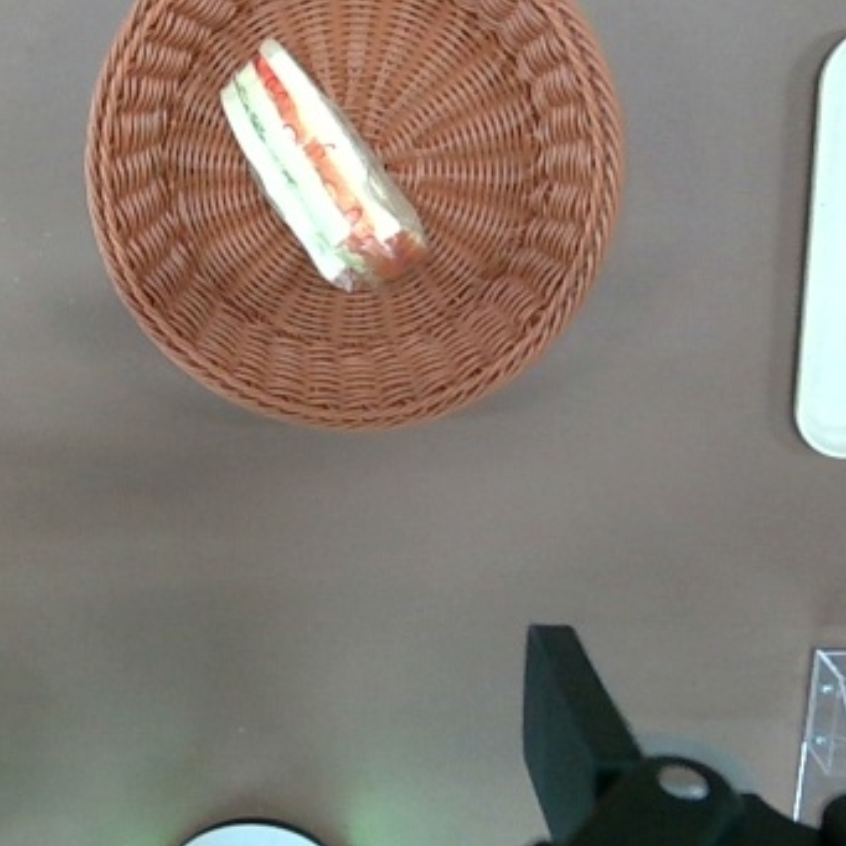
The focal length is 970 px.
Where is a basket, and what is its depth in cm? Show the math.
Location: (432, 31)
Edges: (88, 158), (621, 158)
Size in pixels = 621 - 88 = 533 px
True size ~ 29.2 cm
Distance from the camera = focal length * true size / size in pixels = 970 * 29.2 / 533 = 53.1 cm
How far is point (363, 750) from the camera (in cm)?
69.4
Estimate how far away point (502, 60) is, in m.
0.551
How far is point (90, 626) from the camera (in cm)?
67.5
